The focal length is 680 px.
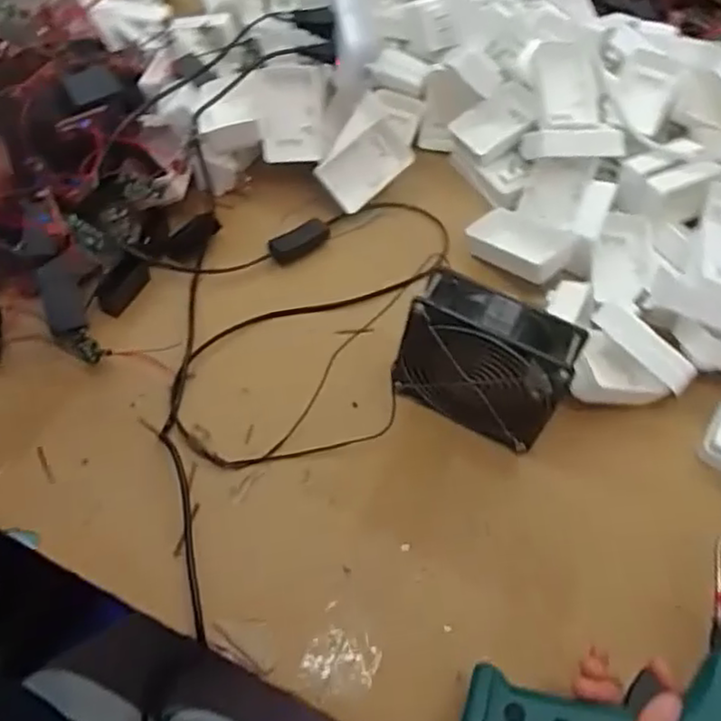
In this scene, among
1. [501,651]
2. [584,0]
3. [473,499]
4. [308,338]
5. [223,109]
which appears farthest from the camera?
[584,0]

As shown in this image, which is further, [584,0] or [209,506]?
[584,0]

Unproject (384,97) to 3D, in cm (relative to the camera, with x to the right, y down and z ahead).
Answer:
(2.7, -28.6, 70.9)

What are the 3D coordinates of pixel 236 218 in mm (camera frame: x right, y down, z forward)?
(-120, -140, 650)

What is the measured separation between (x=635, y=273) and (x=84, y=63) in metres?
0.551

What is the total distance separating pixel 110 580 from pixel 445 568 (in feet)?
0.737

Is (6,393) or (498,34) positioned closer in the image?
(6,393)

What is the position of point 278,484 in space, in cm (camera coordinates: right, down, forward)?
(-6.0, 8.7, 51.9)

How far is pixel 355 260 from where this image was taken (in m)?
0.634

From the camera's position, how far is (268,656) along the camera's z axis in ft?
1.509

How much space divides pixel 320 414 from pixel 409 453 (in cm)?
7.5

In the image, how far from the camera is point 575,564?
50.0 cm

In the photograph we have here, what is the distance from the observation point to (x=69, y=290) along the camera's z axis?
56.7 cm

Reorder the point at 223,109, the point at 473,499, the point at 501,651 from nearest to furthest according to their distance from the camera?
the point at 501,651, the point at 473,499, the point at 223,109

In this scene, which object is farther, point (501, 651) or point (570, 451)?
point (570, 451)

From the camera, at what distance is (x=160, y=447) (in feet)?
1.713

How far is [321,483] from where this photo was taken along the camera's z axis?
52.2 centimetres

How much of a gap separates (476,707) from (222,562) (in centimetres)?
18.4

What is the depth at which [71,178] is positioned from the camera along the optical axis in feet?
1.855

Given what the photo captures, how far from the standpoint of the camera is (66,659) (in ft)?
2.054

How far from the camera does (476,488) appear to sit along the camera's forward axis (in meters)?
0.529

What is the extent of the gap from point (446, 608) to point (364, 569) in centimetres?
6.0

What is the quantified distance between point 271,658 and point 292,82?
49.6 cm
